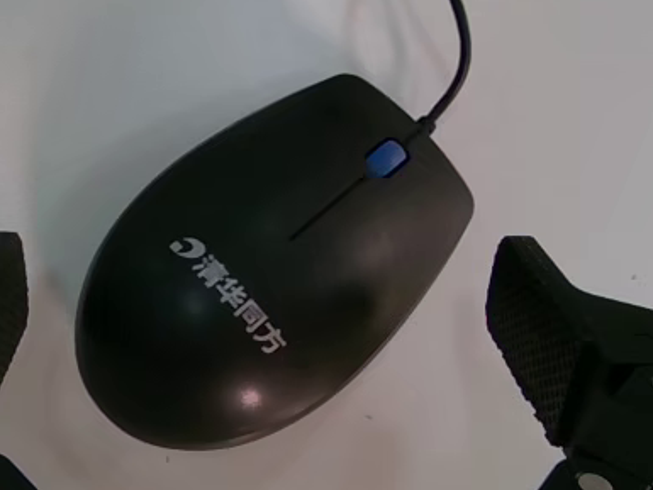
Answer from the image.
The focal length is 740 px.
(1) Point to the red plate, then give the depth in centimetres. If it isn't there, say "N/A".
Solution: N/A
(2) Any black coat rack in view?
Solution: No
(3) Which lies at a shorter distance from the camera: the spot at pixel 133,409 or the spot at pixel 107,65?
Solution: That would be the spot at pixel 133,409.
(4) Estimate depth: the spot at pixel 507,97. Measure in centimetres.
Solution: I'd estimate 27.1 centimeters.
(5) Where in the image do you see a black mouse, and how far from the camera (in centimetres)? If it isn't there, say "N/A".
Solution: 273,256, 16.8 centimeters
